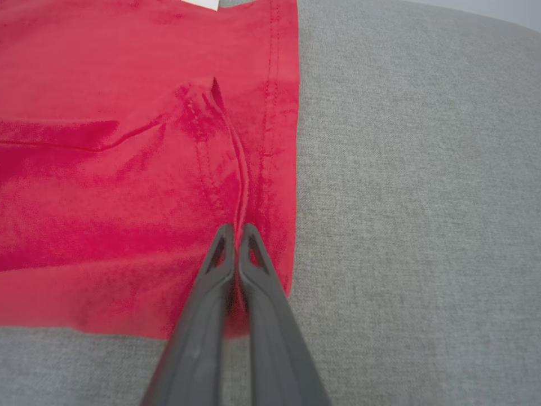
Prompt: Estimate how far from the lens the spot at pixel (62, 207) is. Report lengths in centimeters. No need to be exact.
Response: approx. 11 centimeters

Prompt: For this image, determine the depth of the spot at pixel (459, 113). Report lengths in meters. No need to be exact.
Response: approx. 0.18 meters

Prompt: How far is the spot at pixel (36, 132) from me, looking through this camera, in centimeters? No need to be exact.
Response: approx. 12 centimeters

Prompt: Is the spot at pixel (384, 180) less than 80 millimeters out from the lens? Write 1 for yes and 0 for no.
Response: 0

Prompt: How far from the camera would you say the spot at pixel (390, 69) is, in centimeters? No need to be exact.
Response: approx. 19 centimeters

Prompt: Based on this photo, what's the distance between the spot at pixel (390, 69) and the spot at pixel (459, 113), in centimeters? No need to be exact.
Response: approx. 5 centimeters

